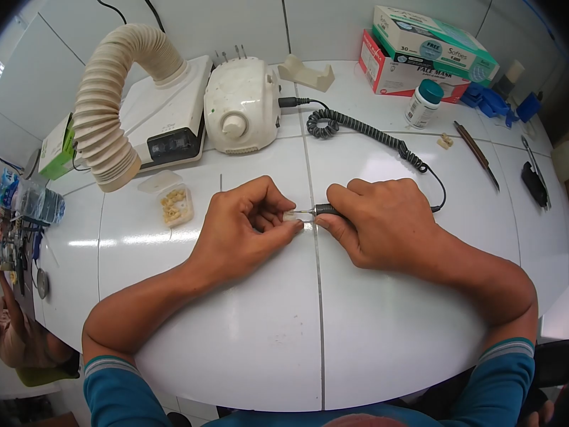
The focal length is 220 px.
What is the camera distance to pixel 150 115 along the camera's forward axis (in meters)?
0.272

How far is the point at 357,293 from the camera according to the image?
249 millimetres

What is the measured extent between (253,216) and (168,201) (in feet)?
0.465

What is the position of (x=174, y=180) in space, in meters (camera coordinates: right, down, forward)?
(-0.158, -0.048, 0.285)

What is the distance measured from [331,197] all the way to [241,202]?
98 millimetres

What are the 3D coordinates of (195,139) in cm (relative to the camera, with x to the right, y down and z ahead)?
(-12.5, -10.5, 27.6)

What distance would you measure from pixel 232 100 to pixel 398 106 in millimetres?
276

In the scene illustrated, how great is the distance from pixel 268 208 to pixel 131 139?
0.804ft

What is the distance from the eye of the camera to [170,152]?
27.3 cm

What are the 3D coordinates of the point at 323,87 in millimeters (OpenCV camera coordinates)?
(67, -214, 324)

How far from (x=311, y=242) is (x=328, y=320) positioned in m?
0.102

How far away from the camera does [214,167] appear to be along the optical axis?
317mm

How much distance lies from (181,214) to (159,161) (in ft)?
0.291

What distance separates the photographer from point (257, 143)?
0.289m

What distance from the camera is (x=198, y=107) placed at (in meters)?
0.280

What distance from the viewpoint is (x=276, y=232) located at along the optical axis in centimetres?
23.3

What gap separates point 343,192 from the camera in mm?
228

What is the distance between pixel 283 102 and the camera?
0.297 m
